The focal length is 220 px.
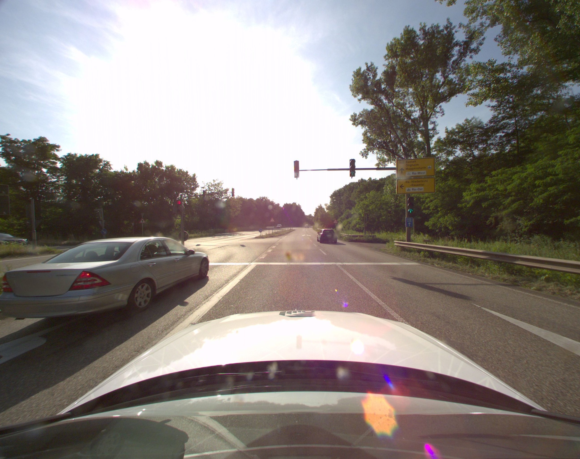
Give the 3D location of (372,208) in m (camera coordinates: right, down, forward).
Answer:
(13.38, -3.31, 37.13)

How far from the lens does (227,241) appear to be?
83.3 feet

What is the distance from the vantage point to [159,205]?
44264mm

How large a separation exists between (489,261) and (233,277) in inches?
335

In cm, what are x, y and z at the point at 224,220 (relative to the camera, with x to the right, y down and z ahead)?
(-1859, -213, 5773)

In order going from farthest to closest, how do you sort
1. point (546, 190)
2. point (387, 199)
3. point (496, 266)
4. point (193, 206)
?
1. point (193, 206)
2. point (387, 199)
3. point (546, 190)
4. point (496, 266)

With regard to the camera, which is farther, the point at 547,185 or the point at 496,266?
the point at 547,185

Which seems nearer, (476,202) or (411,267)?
(411,267)

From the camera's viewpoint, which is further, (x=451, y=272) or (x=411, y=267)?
(x=411, y=267)

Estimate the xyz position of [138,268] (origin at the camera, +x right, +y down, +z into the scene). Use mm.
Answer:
(-2921, 740, 4081)

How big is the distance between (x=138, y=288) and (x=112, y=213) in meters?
43.6

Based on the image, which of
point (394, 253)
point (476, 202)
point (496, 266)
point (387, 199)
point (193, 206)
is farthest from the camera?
point (193, 206)

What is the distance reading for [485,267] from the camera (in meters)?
7.56

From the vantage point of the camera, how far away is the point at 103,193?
118ft

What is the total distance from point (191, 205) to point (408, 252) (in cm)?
4492

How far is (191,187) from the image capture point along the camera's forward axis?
45.6 m

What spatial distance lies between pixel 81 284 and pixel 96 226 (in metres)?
45.3

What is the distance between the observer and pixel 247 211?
78000mm

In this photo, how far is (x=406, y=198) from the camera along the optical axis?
3392 centimetres

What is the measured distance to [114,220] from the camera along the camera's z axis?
37.1 m

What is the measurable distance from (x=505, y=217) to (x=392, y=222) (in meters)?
15.5

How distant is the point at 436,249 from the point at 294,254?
7138mm

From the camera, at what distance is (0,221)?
35.2 metres
